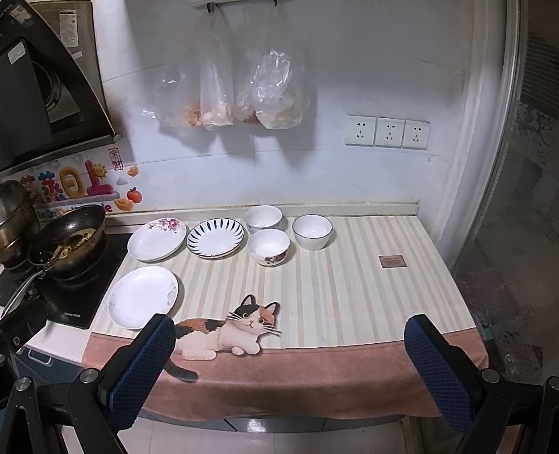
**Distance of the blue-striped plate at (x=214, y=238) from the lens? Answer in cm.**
86.1 cm

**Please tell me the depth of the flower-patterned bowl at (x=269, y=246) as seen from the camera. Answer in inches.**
31.0 in

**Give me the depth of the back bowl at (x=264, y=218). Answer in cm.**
85.2 cm

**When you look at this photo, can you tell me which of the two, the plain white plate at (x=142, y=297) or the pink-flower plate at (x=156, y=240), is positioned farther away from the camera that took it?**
the pink-flower plate

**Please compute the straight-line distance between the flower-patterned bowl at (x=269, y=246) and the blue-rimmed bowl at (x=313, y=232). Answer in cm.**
14.0 cm

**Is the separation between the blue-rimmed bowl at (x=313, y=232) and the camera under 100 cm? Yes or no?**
yes

